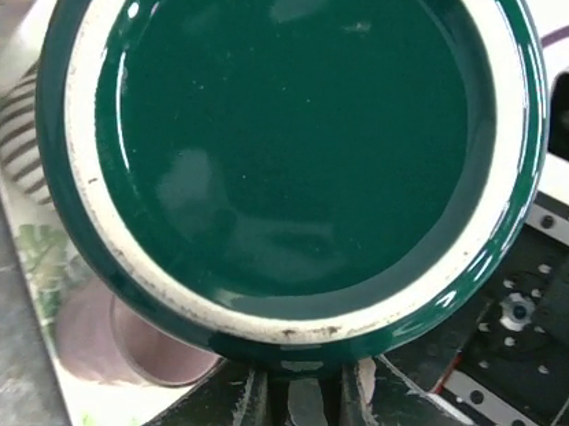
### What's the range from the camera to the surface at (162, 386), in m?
0.355 m

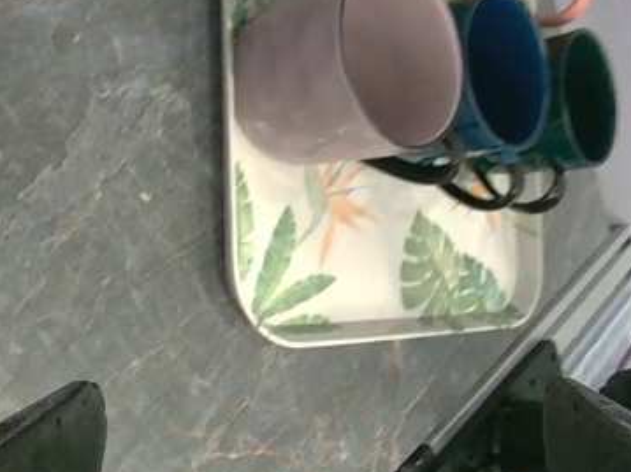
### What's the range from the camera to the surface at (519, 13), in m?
0.435 m

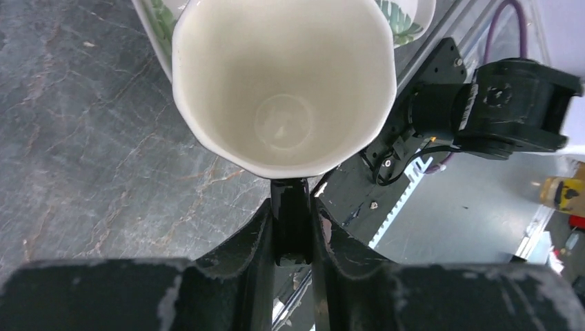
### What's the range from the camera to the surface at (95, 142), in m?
0.212 m

